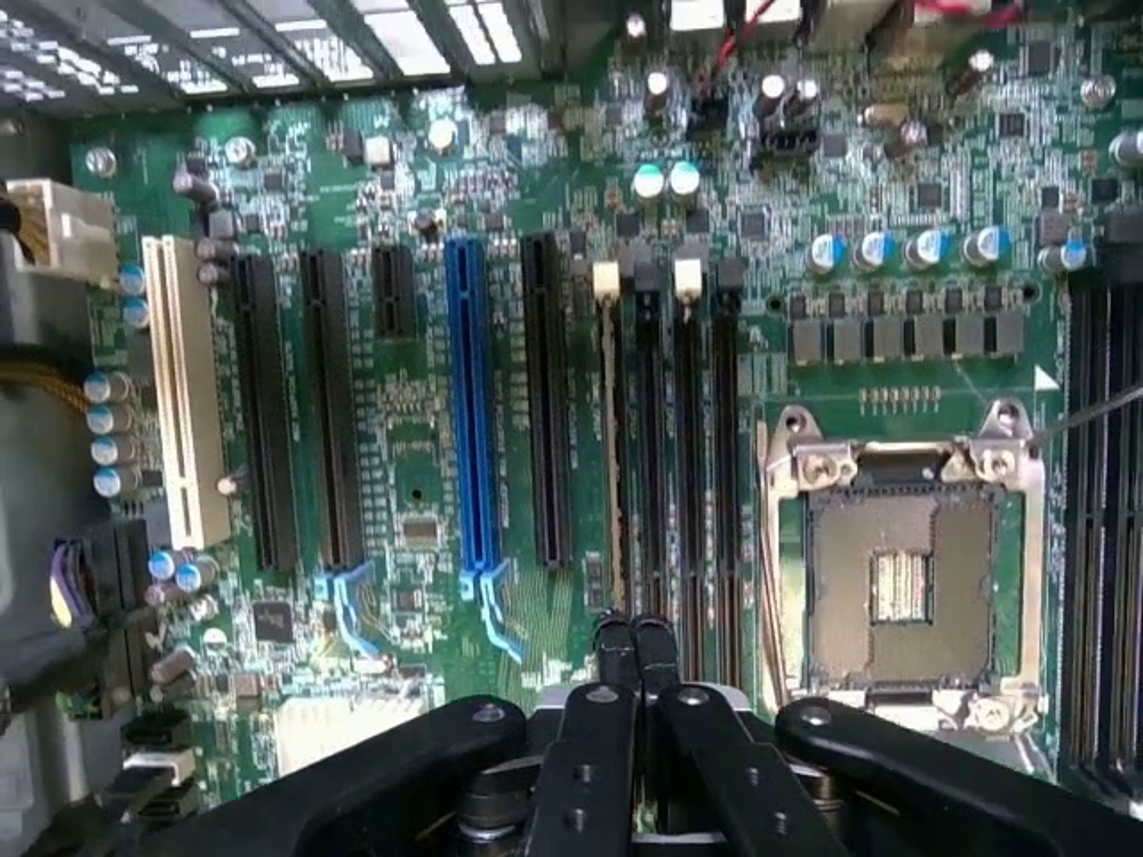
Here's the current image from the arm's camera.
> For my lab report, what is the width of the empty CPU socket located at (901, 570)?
4.8cm
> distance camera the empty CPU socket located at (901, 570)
19.3cm
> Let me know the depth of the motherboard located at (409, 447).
20.2cm
